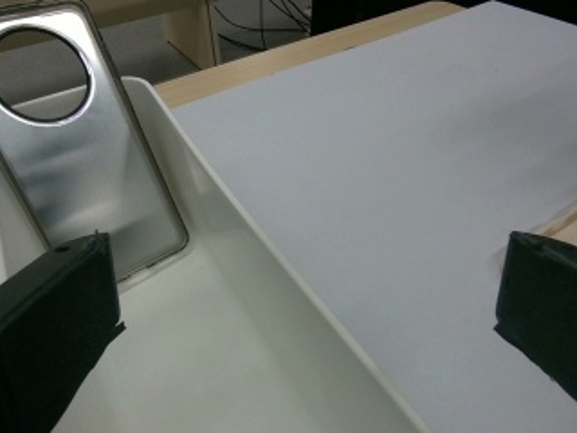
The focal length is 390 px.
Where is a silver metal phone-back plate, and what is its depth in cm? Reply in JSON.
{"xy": [78, 161], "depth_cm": 23.1}
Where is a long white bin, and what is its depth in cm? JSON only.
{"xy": [235, 358], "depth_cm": 21.6}
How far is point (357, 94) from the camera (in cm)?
41.2
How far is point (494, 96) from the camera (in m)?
0.40
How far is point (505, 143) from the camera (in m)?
0.35
